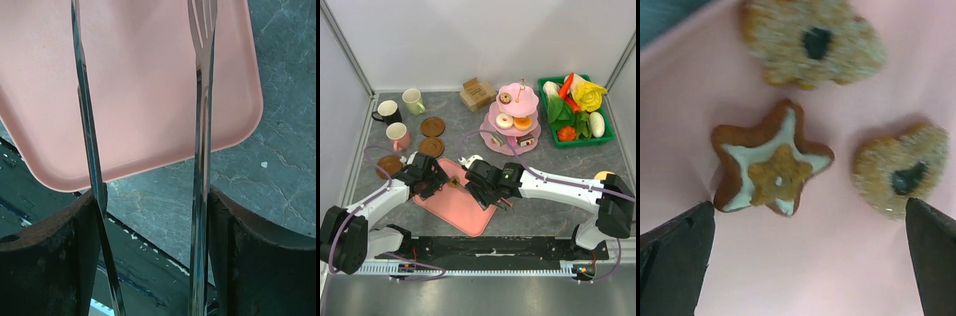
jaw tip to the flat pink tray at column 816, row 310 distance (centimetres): 8.8
